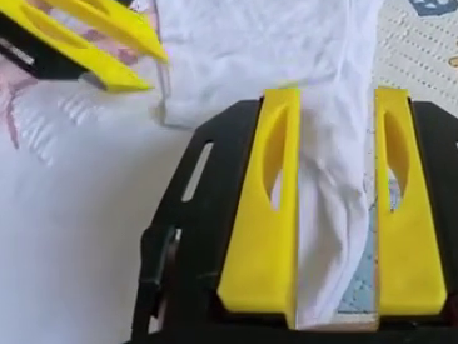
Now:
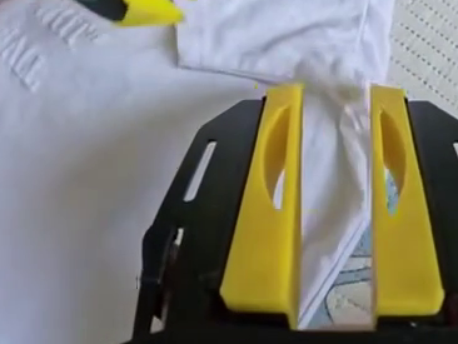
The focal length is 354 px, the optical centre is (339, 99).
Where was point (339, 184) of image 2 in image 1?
[319, 236]
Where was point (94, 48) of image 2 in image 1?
[100, 125]
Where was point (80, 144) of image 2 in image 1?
[85, 212]
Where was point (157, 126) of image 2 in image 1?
[151, 194]
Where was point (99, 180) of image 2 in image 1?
[101, 244]
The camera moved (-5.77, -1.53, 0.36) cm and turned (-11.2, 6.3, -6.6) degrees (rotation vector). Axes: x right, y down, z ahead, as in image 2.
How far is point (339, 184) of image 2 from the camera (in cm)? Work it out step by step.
In image 1: (319, 236)
Lens distortion: too large to triangulate
Depth ≈ 29.4 cm
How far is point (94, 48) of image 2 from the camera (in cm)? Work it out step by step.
In image 1: (100, 125)
Lens distortion: too large to triangulate
Depth ≈ 29.6 cm
